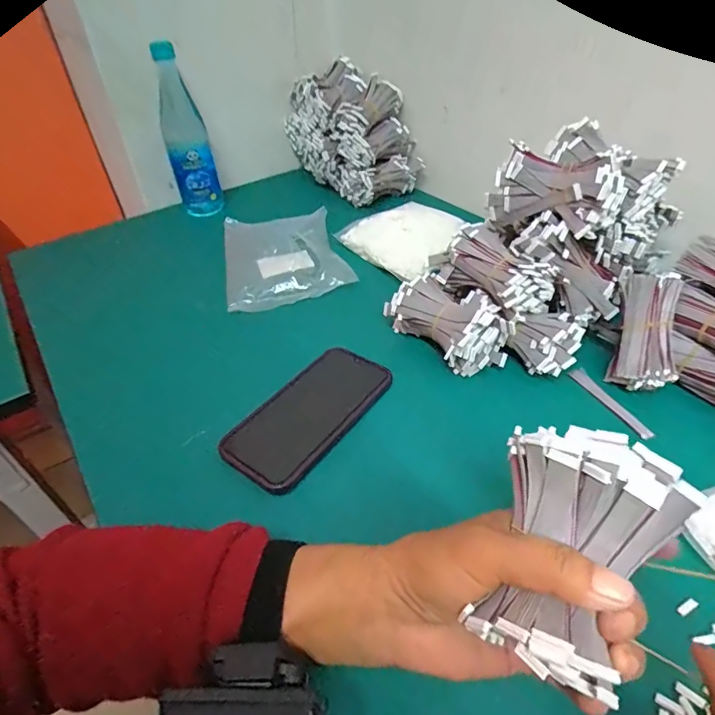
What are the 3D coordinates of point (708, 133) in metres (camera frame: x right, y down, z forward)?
(0.549, -0.350, 0.722)

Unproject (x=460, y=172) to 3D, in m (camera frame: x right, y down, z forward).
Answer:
(0.160, -0.288, 0.718)

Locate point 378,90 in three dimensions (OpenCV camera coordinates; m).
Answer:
(0.032, -0.415, 0.718)

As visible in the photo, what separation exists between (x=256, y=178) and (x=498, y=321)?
637mm

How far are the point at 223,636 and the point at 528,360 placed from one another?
337 mm

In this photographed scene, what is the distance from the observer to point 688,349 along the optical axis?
1.348ft

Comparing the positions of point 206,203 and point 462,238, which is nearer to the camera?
point 462,238

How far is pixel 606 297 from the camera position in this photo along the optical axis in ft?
1.42

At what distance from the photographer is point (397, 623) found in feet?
0.70

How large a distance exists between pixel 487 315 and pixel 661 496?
0.792ft

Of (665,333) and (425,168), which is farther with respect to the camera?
(425,168)

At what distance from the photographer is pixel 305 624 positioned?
0.22m

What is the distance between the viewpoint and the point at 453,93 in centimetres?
65.6

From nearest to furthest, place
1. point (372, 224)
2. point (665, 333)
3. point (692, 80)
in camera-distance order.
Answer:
point (665, 333)
point (372, 224)
point (692, 80)

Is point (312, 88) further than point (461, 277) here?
Yes

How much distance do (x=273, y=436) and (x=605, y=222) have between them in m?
0.35

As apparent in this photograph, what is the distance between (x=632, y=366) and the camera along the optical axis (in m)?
0.40

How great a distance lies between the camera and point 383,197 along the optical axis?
75.2 centimetres

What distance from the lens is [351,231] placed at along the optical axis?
633 millimetres

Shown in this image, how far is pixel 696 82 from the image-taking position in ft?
2.28

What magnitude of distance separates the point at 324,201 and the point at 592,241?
517mm

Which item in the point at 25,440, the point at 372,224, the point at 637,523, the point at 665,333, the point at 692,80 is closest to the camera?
the point at 637,523

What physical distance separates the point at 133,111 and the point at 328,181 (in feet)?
1.03
